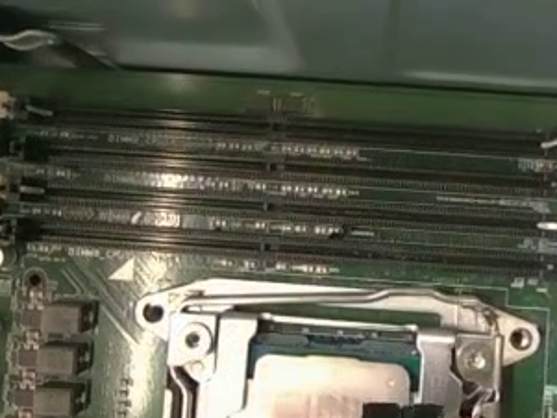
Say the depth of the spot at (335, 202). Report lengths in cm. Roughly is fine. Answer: 19
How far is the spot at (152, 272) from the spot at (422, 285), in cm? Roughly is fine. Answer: 7
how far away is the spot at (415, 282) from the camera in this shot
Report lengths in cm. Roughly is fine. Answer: 19
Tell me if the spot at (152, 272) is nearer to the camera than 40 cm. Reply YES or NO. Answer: YES
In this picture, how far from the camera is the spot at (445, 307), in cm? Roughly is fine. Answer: 18
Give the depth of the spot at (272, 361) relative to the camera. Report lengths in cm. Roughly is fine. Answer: 18
